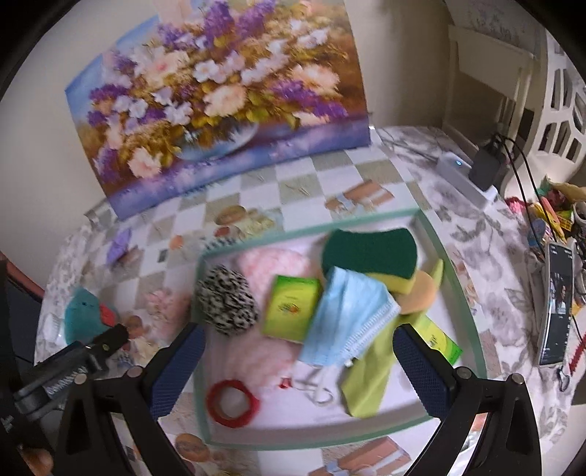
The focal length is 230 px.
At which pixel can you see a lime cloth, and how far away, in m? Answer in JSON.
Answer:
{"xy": [370, 381], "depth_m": 0.173}

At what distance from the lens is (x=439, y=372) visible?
0.063m

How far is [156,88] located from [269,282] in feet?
1.296

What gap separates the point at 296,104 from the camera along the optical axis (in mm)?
319

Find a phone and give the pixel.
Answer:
(556, 304)

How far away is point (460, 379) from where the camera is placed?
0.184 feet

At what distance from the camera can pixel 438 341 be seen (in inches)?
6.85

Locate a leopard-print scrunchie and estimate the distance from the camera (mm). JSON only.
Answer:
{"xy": [227, 304], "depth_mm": 219}

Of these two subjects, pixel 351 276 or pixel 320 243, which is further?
pixel 320 243

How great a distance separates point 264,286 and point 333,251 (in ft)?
0.274

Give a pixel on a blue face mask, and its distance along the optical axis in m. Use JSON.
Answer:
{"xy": [348, 318], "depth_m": 0.187}

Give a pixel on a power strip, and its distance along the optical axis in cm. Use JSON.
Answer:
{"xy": [461, 171], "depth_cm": 27.4}

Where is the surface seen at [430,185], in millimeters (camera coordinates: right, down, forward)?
(215, -118, 305)

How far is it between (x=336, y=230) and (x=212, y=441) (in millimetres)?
275

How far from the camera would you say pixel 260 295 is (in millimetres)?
242

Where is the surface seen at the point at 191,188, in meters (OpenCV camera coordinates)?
(-0.212, -0.140, 0.402)

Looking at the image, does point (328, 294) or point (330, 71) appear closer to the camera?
point (328, 294)

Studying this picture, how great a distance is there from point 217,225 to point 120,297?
8.97 inches

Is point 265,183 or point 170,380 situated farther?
point 265,183

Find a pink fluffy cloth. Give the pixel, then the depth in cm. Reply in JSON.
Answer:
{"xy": [271, 264], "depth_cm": 25.2}

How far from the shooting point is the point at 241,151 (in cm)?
36.7

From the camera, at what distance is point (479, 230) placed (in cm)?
24.9

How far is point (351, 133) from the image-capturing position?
35.8cm
